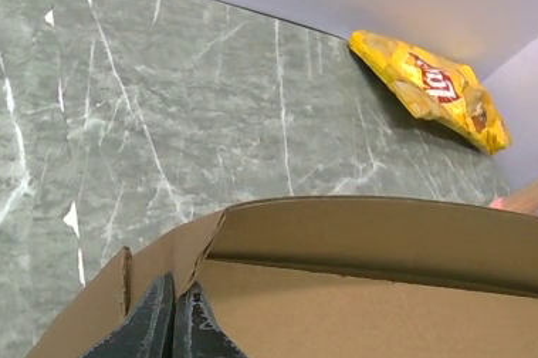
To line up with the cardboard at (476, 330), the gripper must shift right.
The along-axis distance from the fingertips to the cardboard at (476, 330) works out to 3.7 centimeters.
